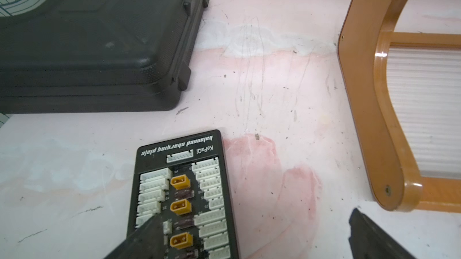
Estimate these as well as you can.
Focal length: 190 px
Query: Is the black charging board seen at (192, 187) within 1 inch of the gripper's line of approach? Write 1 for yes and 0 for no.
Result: 0
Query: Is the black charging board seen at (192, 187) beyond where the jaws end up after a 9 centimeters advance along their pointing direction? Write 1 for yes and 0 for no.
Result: 0
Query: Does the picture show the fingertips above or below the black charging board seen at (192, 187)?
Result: below
